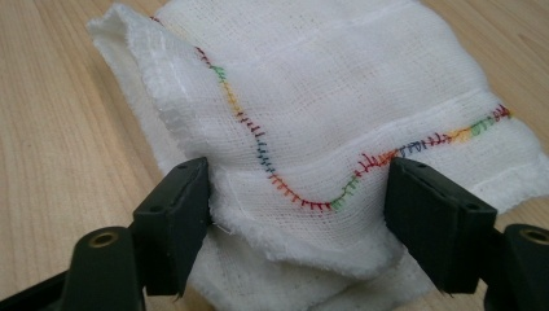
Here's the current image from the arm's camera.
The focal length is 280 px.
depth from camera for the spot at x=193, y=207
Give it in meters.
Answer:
0.074
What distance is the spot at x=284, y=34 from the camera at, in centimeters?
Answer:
11.1
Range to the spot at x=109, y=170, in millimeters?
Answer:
110
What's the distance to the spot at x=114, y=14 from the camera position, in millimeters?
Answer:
100
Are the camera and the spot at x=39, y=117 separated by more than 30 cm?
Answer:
no
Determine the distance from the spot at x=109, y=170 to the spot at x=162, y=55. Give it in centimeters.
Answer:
5.1
